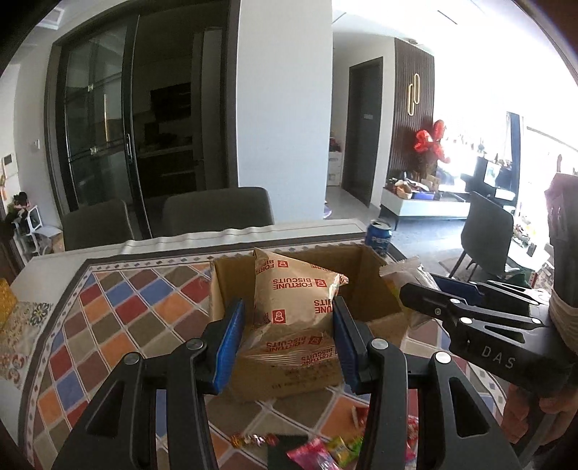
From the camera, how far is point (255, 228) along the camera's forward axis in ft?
2.268

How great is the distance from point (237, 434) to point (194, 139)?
1.642 meters

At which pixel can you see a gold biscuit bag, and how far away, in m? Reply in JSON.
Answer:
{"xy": [294, 302], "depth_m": 0.114}

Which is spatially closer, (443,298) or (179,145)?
(443,298)

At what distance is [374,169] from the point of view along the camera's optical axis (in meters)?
2.721

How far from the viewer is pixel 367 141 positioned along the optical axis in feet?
9.294

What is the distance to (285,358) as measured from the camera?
0.397 feet

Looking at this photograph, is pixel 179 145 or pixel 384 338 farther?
pixel 179 145

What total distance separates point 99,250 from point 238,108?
3.415 ft

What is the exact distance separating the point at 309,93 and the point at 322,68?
202 millimetres

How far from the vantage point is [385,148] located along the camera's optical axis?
7.436 ft

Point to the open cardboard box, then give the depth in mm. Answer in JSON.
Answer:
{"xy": [311, 376], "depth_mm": 229}

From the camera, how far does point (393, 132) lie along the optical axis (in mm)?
2069

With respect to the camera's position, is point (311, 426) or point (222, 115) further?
point (222, 115)

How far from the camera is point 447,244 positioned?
6.759 feet

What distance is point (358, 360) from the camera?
7.4 cm

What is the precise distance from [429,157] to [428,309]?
2.816 meters

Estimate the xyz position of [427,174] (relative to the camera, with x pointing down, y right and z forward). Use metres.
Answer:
(-0.888, 1.738, 2.241)

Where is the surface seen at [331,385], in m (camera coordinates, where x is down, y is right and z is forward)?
(0.205, 0.067, 0.275)
